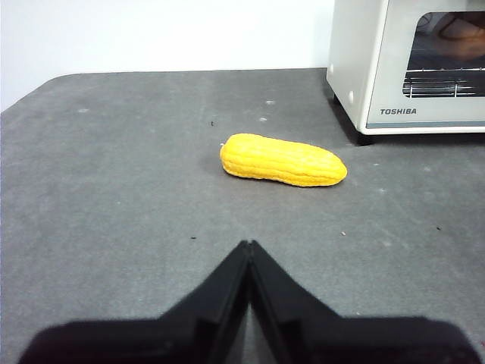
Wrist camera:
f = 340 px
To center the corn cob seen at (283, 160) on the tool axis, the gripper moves 35 millimetres to the right and 31 millimetres down.
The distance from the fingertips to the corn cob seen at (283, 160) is 237 millimetres.
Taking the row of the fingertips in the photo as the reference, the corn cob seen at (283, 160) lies above it.
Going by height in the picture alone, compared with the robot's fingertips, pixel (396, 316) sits lower.
